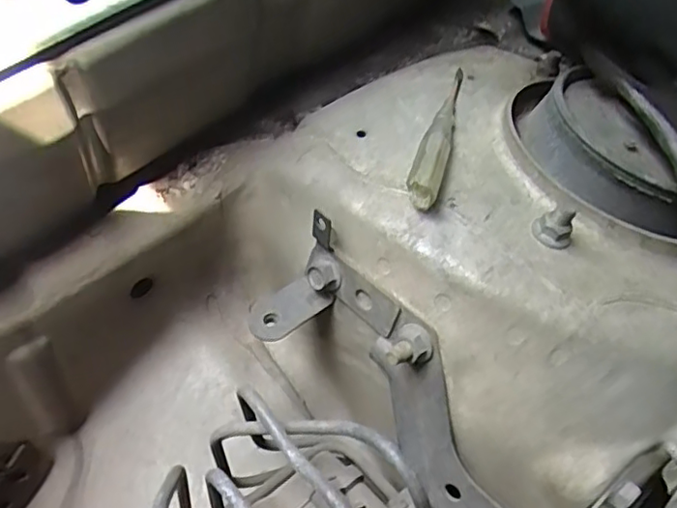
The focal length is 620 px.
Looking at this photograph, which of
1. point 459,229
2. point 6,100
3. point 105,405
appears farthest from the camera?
point 105,405

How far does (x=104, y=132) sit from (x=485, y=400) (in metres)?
0.184

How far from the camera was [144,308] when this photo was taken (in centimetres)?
29.2

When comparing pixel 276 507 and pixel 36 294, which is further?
pixel 36 294

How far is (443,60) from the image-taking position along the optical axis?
0.342m

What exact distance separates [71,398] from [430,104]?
224mm

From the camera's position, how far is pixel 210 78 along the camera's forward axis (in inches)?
10.09

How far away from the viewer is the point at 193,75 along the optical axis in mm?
247

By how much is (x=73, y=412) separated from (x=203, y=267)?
0.095 metres

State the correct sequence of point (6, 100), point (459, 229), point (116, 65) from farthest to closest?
point (459, 229) → point (116, 65) → point (6, 100)

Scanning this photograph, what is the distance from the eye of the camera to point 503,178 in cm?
26.9

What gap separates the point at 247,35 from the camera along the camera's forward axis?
0.253 metres

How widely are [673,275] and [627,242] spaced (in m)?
0.023

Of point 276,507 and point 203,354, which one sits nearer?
point 276,507

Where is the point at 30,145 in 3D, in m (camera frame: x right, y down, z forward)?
(-0.107, -0.038, 0.215)

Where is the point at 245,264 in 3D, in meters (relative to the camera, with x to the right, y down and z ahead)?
(-0.049, 0.005, 0.320)

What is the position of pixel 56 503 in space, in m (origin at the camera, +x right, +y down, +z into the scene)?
(-0.145, 0.128, 0.317)

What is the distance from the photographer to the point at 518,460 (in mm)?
253

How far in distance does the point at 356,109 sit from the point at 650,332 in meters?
0.166

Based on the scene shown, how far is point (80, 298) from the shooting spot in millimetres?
258

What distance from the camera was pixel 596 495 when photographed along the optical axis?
0.812 feet

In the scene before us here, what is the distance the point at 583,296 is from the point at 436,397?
0.234 ft

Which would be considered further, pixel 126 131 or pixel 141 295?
pixel 141 295
